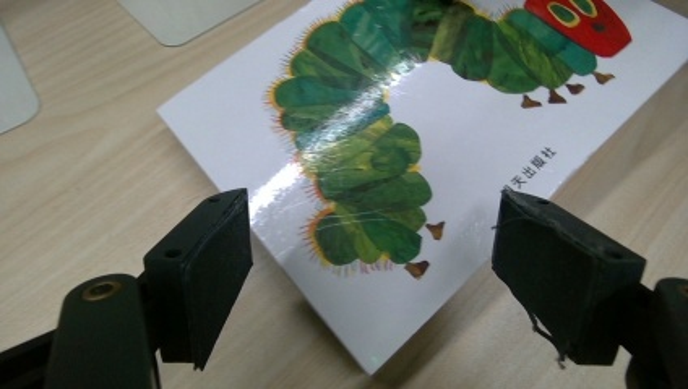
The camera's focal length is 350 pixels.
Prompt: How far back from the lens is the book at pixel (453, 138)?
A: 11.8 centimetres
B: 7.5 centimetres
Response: A

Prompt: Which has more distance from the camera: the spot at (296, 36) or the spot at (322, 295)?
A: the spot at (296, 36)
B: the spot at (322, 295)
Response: A

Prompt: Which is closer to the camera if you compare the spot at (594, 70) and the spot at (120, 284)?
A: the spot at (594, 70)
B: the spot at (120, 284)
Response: B

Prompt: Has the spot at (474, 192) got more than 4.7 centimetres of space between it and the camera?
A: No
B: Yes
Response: B

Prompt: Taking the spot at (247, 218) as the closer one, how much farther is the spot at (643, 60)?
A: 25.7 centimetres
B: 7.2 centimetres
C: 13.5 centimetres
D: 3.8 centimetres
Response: D

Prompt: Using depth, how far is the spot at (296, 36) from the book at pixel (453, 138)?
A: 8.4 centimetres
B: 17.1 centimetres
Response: A

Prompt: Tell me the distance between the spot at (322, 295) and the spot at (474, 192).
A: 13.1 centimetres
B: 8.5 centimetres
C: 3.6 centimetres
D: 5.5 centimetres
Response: D

